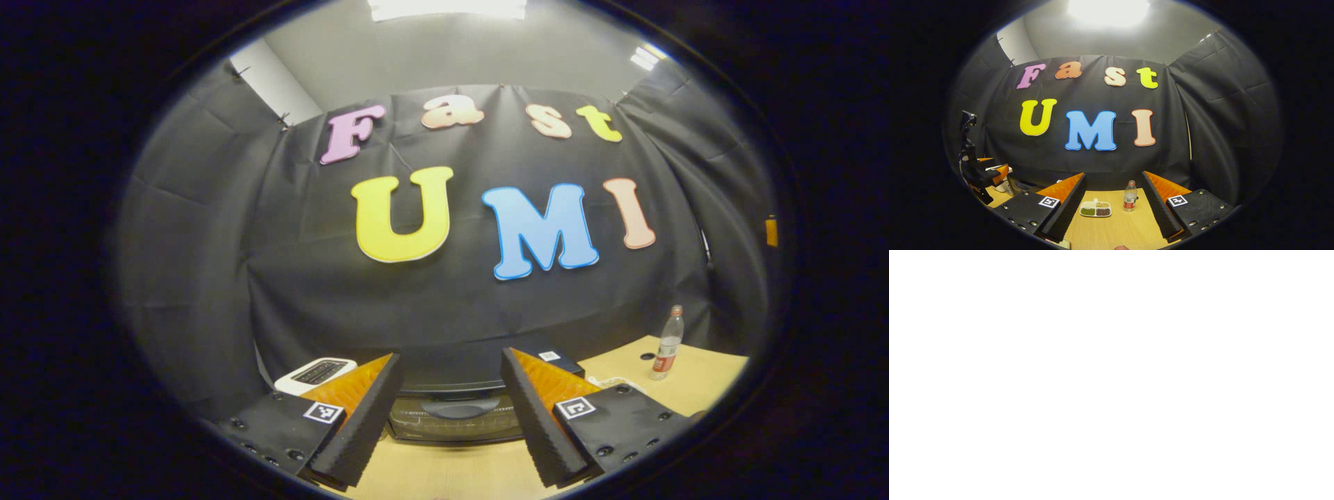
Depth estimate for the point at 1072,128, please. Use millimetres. 689
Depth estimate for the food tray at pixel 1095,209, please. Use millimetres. 402
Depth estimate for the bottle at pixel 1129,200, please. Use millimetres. 393
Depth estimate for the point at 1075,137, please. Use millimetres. 677
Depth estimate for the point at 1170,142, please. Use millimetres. 763
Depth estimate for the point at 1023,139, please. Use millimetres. 625
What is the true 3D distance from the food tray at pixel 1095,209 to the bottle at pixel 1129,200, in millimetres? 184
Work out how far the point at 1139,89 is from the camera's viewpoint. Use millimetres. 881
